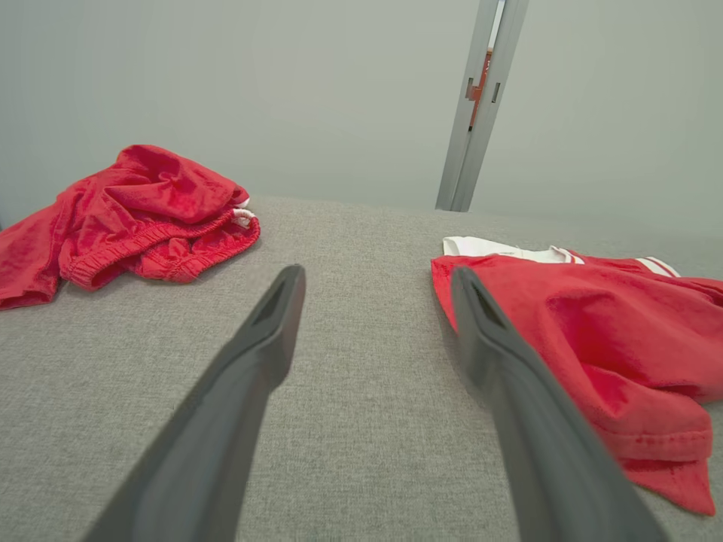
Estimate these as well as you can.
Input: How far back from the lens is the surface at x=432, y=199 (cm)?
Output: 77.5 centimetres.
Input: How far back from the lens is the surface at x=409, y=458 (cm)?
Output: 19.7 centimetres.
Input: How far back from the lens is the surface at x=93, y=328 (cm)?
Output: 24.8 centimetres.
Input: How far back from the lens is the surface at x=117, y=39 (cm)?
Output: 59.9 centimetres.
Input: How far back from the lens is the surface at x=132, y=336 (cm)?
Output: 24.4 centimetres.
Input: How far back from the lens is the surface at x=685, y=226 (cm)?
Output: 81.6 centimetres.
